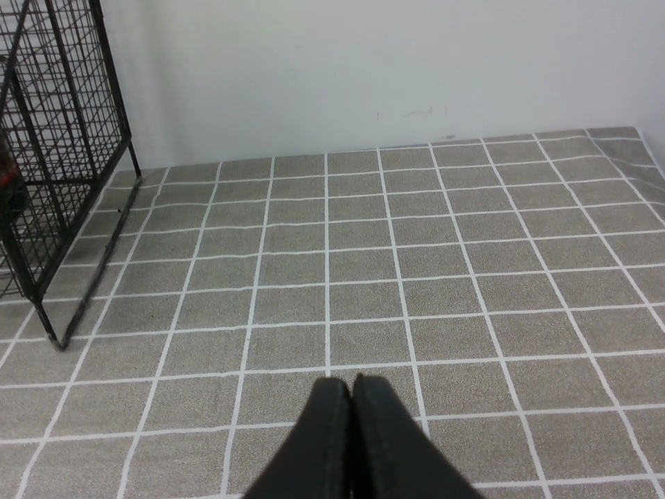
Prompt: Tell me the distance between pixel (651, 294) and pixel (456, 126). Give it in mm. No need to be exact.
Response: 256 millimeters

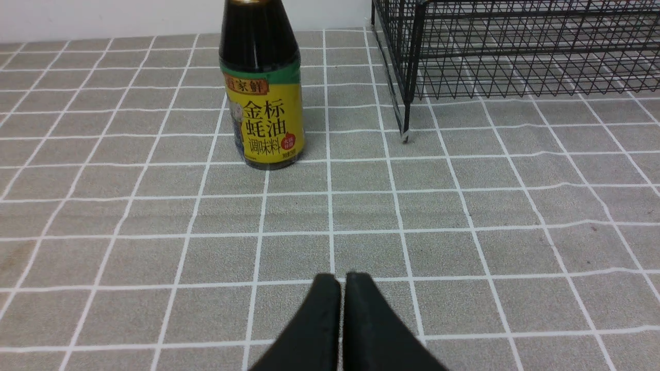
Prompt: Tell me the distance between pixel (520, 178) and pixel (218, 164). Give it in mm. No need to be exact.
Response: 250 millimeters

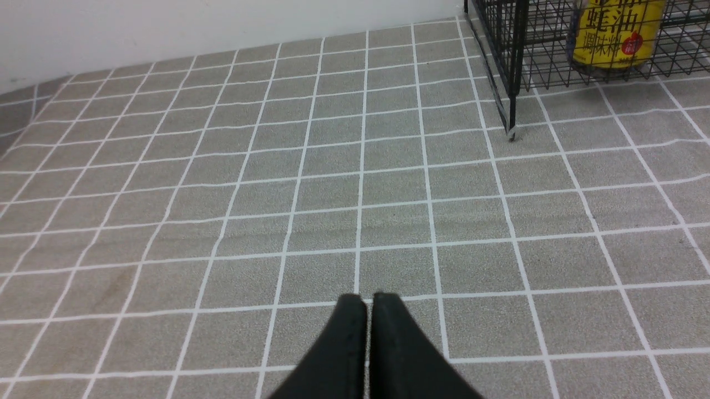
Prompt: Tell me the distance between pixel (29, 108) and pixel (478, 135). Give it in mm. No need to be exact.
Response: 498 millimeters

